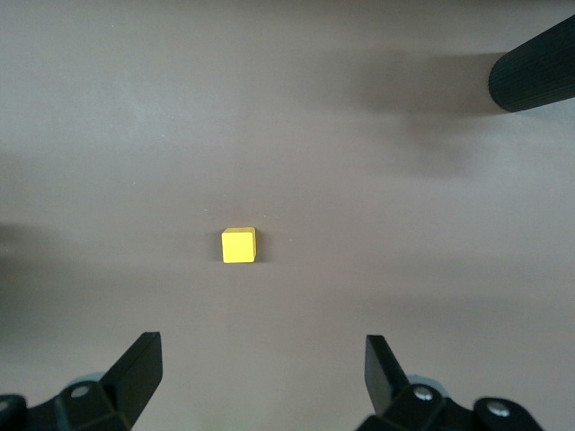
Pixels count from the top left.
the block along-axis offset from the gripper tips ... 15.1 inches
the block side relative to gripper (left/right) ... left
